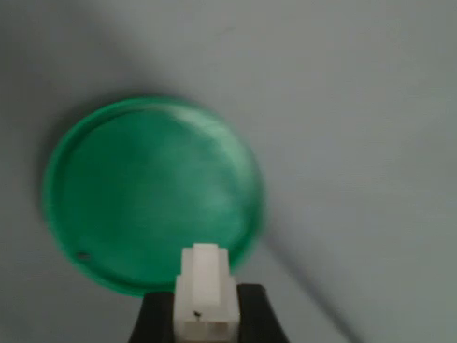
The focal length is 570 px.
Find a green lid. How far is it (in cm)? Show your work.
Pixel: (150, 178)
Edges: (52, 231), (251, 155)
Size in the image = sqrt((251 - 52)^2 + (231 - 155)^2) = 213 px
Actual size: about 8.6 cm
Distance from the camera = focal length * actual size / size in the image = 570 * 8.6 / 213 = 23.0 cm
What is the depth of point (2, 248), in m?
0.238
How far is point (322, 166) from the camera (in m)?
0.230
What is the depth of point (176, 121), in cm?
21.9
